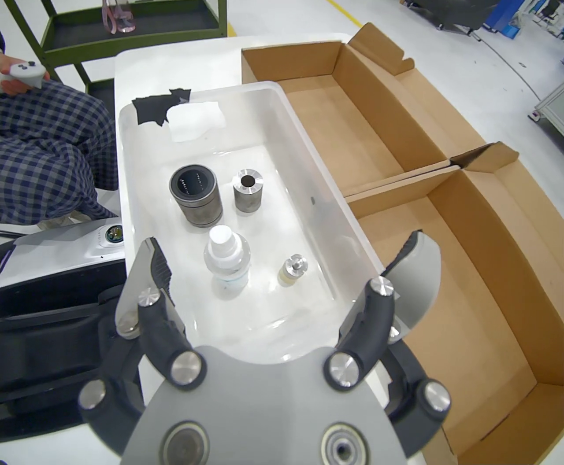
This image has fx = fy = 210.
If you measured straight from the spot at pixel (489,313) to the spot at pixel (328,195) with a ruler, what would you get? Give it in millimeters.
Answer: ~295 millimeters
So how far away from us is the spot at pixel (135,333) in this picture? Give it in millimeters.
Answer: ~80 millimeters
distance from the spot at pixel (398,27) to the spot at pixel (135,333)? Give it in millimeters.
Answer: ~3579 millimeters
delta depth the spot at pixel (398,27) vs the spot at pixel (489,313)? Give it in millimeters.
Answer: ~1999 millimeters
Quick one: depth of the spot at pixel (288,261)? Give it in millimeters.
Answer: ~227 millimeters
